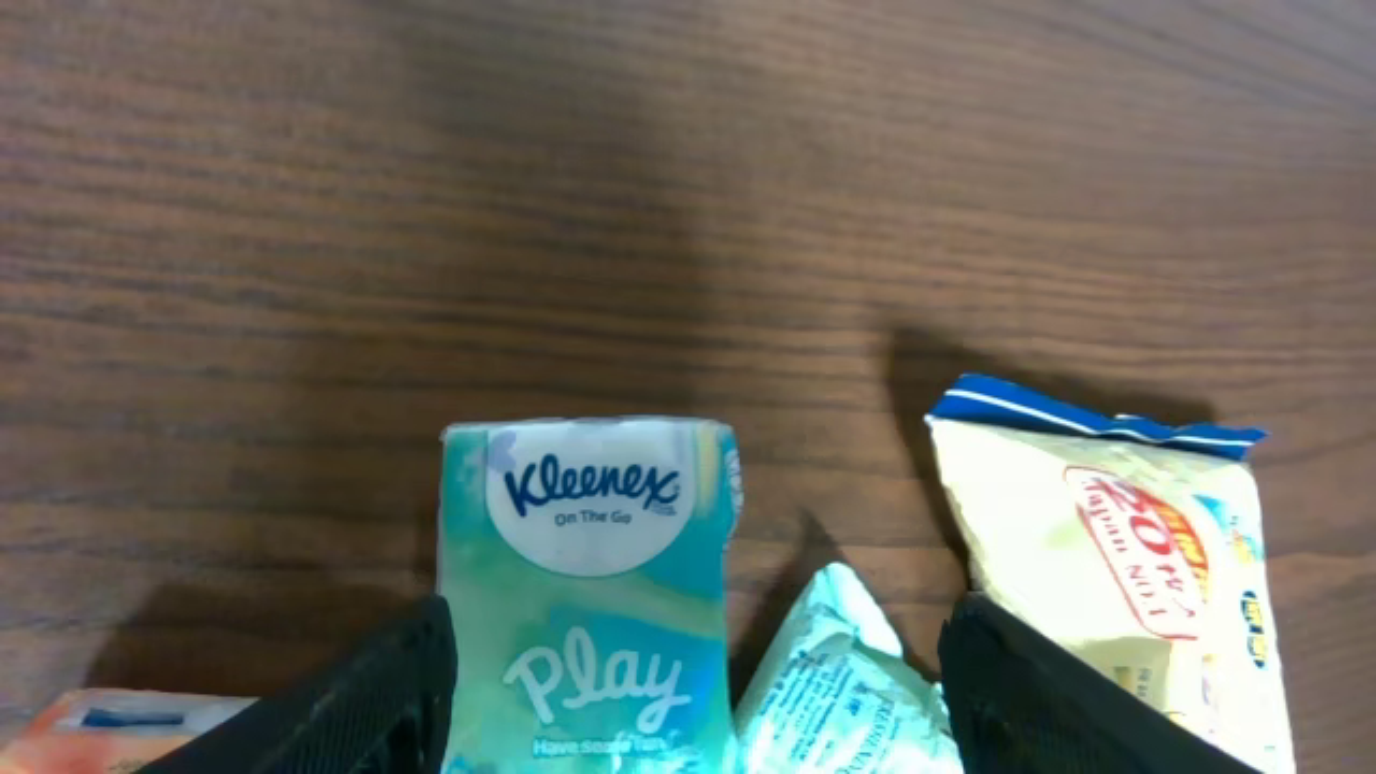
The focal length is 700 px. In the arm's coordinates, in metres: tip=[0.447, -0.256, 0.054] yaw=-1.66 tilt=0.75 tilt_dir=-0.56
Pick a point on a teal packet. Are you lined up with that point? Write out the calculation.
Teal packet: at (590, 504)
Where the gripper would land if lowered vertically: (635, 616)
Offset right in the image ≈ -0.008 m
Offset up in the image ≈ 0.018 m
Image right, in the arm's axes = (cos(yaw), sin(yaw)) = (cos(-1.66), sin(-1.66)) = (-0.089, -0.996)
Image up, in the arm's axes = (-sin(yaw), cos(yaw)) = (0.996, -0.089)
Move = offset right * image right + offset up * image up = -0.008 * (-0.089, -0.996) + 0.018 * (0.996, -0.089) = (0.019, 0.006) m
Goal = tip + move = (0.447, -0.256) + (0.019, 0.006) = (0.466, -0.250) m
Length of the move = sqrt(0.019^2 + 0.006^2) = 0.01992 m
Lined up (within 0.02 m)? 0.01992 < 0.02, so yes
